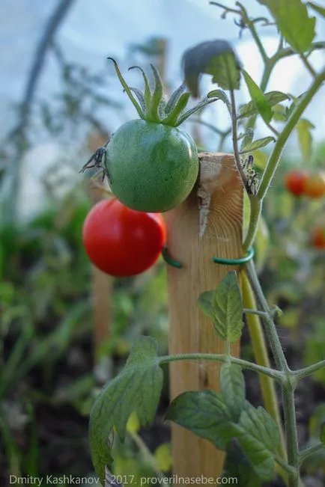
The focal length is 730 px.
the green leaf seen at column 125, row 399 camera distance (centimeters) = 36.4
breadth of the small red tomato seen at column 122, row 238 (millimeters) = 50
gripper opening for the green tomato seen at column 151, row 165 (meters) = 0.048
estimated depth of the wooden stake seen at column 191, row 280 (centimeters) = 43.8
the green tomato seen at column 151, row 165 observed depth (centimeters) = 37.1
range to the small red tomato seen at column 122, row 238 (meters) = 0.443
